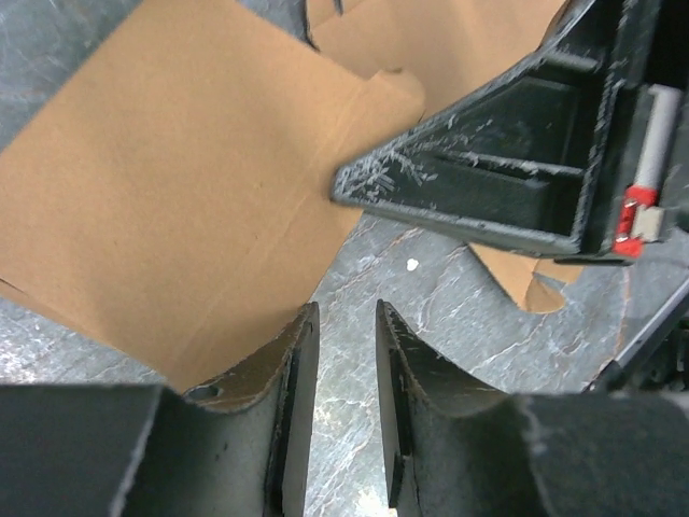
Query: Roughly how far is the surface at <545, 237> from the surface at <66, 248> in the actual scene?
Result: Somewhere around 141 millimetres.
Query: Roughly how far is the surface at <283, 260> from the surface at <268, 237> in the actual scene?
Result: Somewhere around 9 millimetres.
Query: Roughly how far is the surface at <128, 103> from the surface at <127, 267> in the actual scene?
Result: Somewhere around 53 millimetres.
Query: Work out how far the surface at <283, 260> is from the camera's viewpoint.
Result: Depth: 136 millimetres.
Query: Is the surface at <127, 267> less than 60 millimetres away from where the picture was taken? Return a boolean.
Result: False
